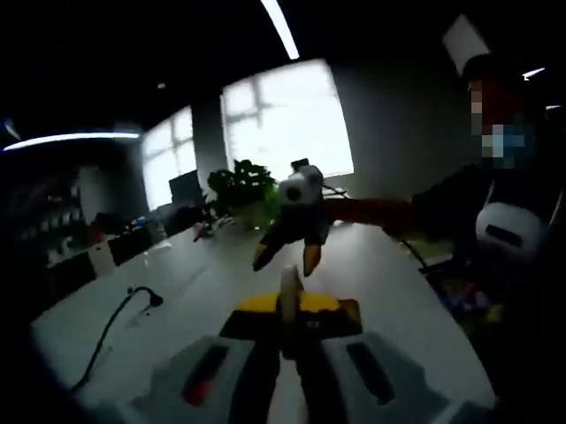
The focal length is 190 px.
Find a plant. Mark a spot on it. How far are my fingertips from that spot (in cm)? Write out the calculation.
Where the fingertips would meet: at (285, 280), depth ≈ 12.4 cm
Plant: at (250, 185), depth ≈ 92.3 cm
Ahead = object depth - fingertip depth = 92.3 - 12.4 = 79.9 cm
Right of the fingertips ≈ -19.3 cm
Down from the fingertips ≈ -17.6 cm
Total distance = √(ahead² + right² + down²) = √(79.9² + (-19.3)² + (-17.6)²) = 84.1 cm
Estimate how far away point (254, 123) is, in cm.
245.2
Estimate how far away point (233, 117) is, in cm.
249.4
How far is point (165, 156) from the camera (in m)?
2.88
